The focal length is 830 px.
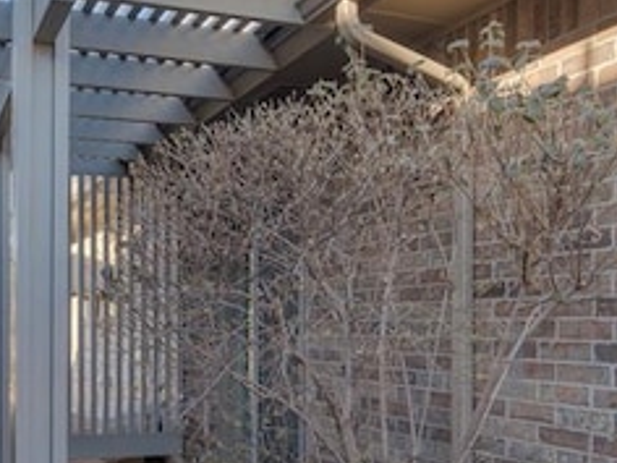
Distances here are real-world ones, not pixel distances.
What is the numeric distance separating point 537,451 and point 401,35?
219 cm

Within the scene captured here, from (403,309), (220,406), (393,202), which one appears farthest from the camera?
(220,406)

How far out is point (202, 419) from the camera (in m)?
4.54

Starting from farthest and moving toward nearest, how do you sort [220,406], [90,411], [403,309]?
[90,411], [220,406], [403,309]

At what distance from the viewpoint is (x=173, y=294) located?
13.8 feet

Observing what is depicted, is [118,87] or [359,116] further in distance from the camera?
[118,87]

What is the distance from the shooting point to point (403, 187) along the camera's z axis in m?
2.93

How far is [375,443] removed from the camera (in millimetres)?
3282

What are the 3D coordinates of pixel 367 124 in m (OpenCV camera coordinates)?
(0.20, -0.38, 3.14)

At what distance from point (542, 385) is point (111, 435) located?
15.1 feet

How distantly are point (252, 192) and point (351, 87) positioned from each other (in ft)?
1.74

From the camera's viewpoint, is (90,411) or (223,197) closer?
(223,197)

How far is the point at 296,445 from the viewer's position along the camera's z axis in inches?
183

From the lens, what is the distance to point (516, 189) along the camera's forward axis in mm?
2709

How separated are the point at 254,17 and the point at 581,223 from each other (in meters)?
2.20

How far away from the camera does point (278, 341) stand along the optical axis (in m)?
3.06

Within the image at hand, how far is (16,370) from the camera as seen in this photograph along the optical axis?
3.24 m

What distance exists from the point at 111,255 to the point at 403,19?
4035 mm

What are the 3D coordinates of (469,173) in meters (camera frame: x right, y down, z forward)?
(0.54, -0.19, 2.99)

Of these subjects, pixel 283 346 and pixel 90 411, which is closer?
pixel 283 346

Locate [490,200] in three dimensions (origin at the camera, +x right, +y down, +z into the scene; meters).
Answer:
(0.57, -0.09, 2.80)

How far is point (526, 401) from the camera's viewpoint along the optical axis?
3584mm

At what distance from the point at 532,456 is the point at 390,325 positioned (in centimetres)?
96
